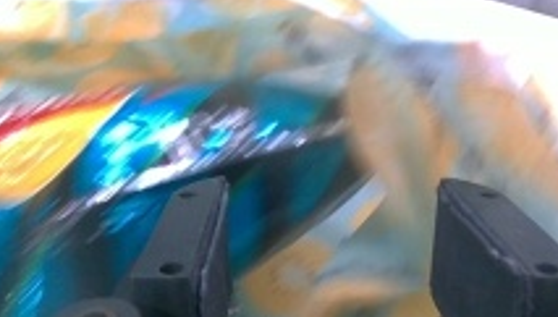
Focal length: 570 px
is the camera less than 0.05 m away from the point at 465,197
no
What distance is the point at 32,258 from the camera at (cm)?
It's roughly 13.4 cm from the lens.
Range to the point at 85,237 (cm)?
The camera is 13.6 cm from the point at 85,237.
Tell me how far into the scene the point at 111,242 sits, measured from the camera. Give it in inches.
I'd estimate 5.3 in.
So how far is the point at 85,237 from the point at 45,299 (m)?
Looks like 0.017 m.
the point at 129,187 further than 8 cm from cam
yes
